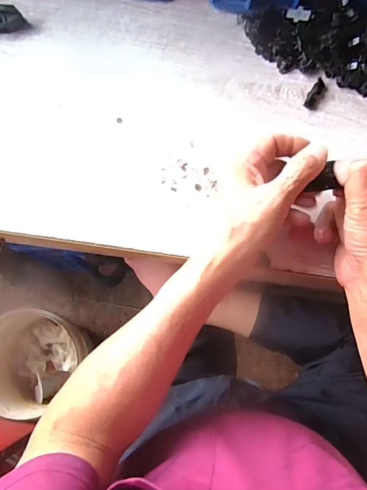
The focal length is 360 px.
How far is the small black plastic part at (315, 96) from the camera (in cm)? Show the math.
Edge pixels: (323, 79), (304, 108)
Physical size ≈ 3.7 cm
Size in pixels = sqrt((323 - 304)^2 + (108 - 79)^2) = 35 px
Distance = focal length * physical size / size in pixels = 360 * 3.7 / 35 = 38.1 cm
